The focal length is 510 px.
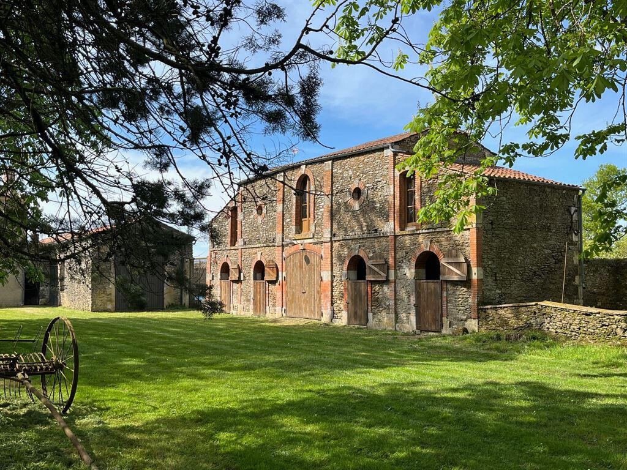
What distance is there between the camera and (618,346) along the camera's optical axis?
11500 millimetres

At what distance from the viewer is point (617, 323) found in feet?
38.5

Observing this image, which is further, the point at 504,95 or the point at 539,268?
the point at 539,268

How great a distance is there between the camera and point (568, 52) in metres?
5.08

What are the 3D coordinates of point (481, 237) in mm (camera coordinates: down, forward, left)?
(80, 14844, -4902)

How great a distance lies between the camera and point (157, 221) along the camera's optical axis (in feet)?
17.5

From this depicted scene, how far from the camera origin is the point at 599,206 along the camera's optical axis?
11.4 metres

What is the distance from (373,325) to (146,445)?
1311 cm

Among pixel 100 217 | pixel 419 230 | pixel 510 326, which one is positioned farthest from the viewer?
pixel 419 230

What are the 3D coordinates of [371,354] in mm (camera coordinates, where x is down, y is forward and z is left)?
(2857, 12211, -1403)

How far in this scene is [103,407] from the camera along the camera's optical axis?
683 cm

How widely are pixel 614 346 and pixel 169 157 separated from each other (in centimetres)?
1102

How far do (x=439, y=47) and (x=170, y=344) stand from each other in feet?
32.0

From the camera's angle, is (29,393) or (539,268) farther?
(539,268)

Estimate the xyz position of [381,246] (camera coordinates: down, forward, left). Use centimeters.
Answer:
(42, 1773, -236)

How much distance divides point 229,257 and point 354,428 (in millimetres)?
20472

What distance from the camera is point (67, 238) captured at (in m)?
6.67

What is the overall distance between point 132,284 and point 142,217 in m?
1.39

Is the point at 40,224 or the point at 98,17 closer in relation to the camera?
the point at 98,17

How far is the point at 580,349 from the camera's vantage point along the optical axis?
11727 mm

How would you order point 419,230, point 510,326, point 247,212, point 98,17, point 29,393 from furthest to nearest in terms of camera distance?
1. point 247,212
2. point 419,230
3. point 510,326
4. point 29,393
5. point 98,17

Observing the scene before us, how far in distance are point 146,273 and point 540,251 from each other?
13.8m

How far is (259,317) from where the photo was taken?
2302 cm
